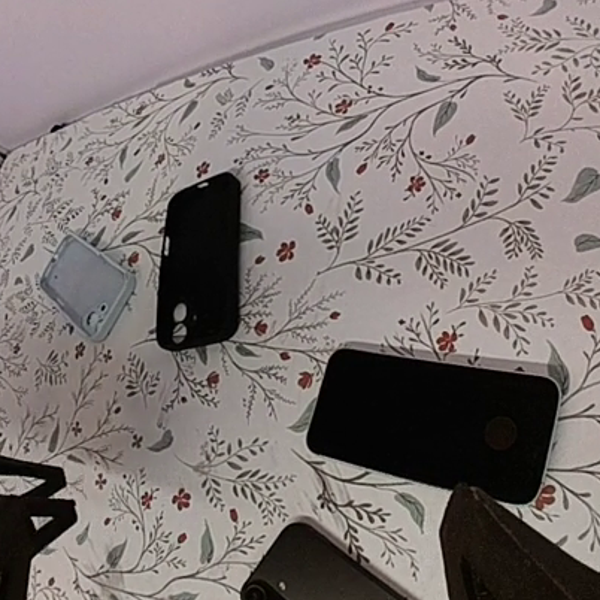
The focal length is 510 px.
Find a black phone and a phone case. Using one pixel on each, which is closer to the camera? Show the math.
Black phone: pixel (439, 424), depth ~ 25.5 cm
Phone case: pixel (84, 282), depth ~ 51.5 cm
Comparison: 25.5 < 51.5
Closer: black phone
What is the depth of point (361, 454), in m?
0.275
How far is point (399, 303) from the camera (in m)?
0.308
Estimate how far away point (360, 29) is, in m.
0.421
